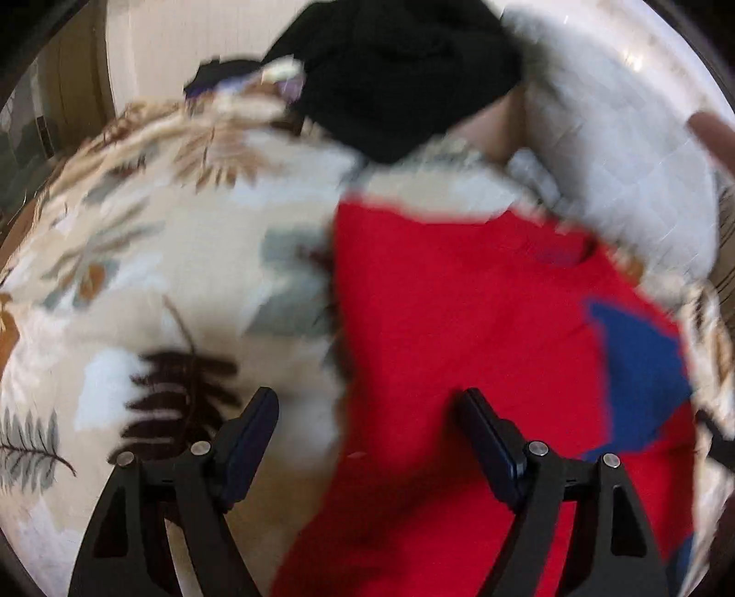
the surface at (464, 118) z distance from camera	0.310m
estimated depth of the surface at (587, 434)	0.117m
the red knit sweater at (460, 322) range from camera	0.140m
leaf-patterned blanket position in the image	(138, 276)
